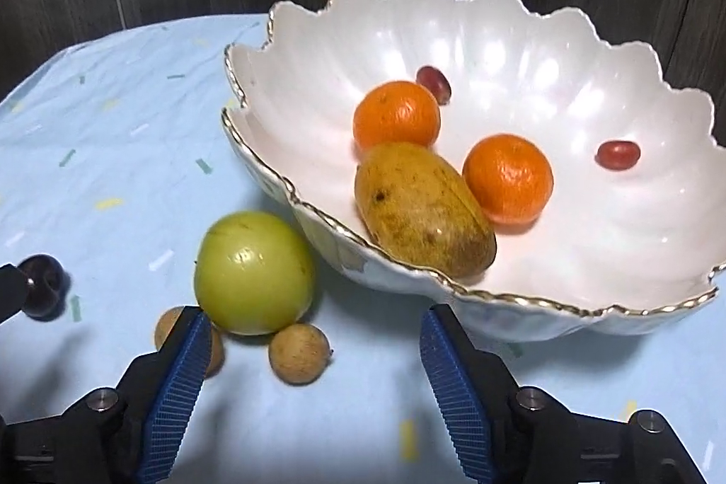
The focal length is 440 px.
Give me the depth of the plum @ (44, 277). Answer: 16.9 cm
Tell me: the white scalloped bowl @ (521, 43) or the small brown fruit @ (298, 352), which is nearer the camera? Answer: the small brown fruit
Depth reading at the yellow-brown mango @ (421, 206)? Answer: 16.5 cm
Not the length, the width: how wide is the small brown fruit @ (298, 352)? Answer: 2.3 cm
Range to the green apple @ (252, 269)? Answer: 15.0 cm
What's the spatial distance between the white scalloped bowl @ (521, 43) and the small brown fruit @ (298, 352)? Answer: 27.5 cm
